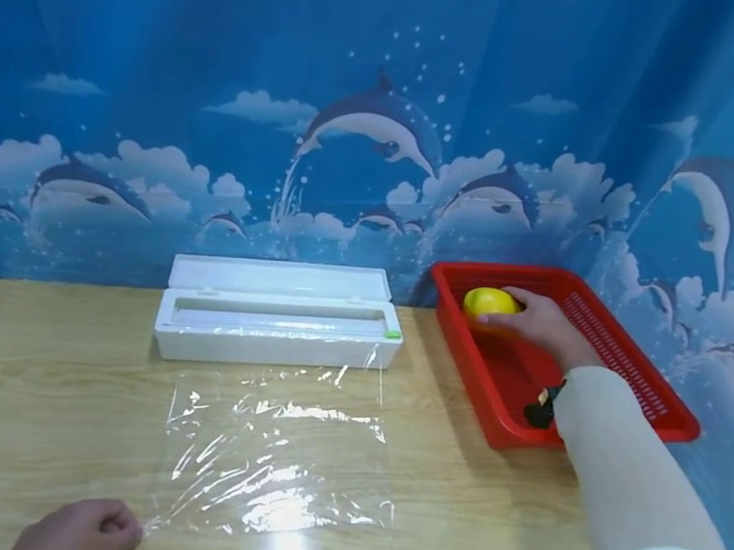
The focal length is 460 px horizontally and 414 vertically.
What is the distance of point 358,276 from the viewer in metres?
0.735

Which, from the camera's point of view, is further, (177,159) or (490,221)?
(490,221)

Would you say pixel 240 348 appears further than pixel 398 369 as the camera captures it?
No

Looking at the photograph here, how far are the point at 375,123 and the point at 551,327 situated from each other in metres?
0.368

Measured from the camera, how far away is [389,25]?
1.730ft

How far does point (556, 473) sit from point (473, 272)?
1.105ft

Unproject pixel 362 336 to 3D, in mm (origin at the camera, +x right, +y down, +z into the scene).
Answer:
(-6, 97, 652)

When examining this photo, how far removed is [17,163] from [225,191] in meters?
0.272

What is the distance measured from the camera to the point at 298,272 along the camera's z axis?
70.0cm

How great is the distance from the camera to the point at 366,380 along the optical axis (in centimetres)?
66.1

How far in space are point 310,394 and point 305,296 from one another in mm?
160

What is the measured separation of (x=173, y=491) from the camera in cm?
48.3

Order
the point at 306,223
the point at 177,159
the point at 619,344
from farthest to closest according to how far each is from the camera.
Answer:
the point at 619,344
the point at 306,223
the point at 177,159

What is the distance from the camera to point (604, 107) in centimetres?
66.4

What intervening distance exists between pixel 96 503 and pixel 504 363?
2.057 ft

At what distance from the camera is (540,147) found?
683 mm

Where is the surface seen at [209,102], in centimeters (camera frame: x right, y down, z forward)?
(-18.9, -22.9, 54.5)

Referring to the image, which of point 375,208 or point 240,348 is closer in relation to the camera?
point 240,348

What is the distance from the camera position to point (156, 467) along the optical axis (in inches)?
19.65

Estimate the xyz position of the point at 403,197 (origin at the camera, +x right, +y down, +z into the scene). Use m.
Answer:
(0.050, -0.121, 0.679)

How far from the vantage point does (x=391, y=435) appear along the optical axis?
61.8 cm

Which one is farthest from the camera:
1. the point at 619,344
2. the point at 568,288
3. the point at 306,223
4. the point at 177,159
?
the point at 568,288

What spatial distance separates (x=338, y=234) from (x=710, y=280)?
0.455m
